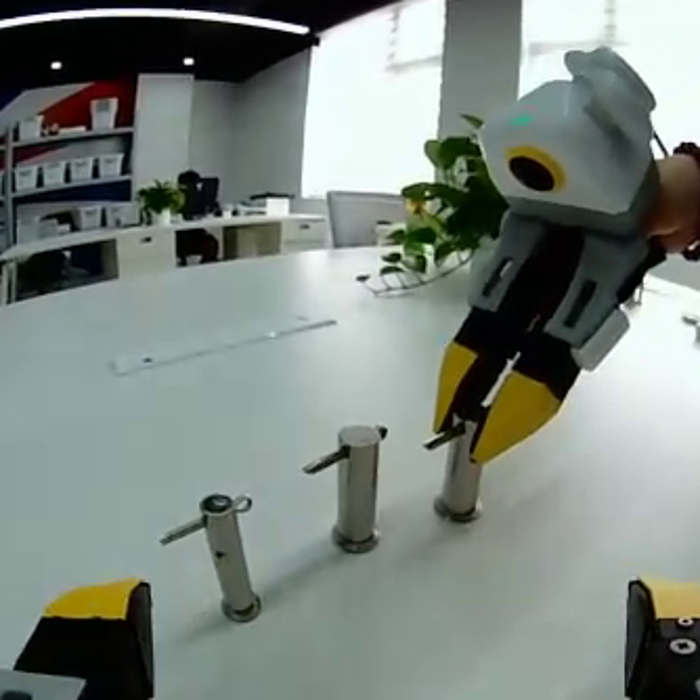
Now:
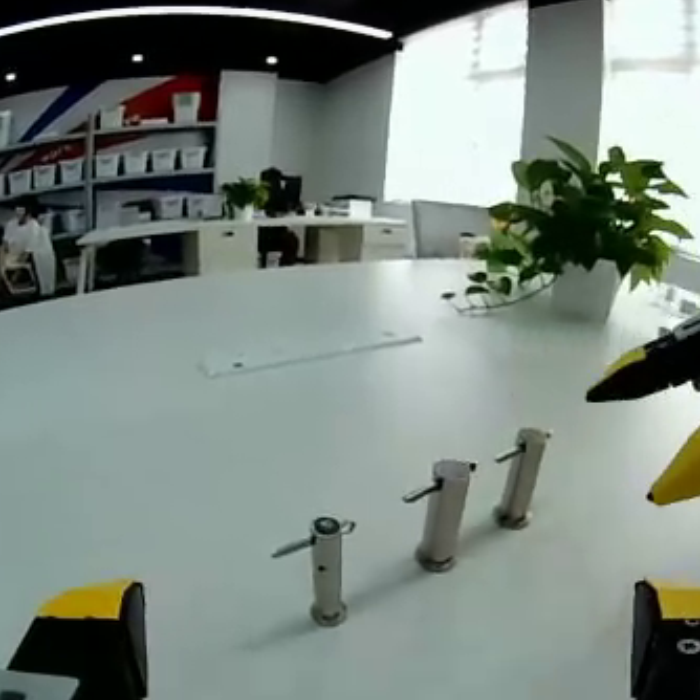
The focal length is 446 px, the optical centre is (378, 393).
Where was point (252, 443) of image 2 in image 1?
[160, 435]
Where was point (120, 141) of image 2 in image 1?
[39, 152]
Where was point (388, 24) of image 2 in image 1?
[305, 19]
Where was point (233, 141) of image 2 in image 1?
[150, 145]
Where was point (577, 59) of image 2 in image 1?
[494, 45]
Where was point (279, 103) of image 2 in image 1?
[196, 105]
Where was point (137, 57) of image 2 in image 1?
[56, 65]
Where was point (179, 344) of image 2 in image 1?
[90, 346]
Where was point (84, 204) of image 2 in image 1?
[5, 219]
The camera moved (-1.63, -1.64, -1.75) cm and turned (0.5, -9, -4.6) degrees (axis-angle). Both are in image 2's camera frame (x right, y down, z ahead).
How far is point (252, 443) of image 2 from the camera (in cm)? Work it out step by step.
In image 1: (160, 435)
Lens distortion: too large to triangulate
Depth by eye ≈ 34.8 cm
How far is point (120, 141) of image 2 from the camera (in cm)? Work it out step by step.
In image 1: (39, 152)
Lens distortion: too large to triangulate
Depth by eye ≈ 380.0 cm
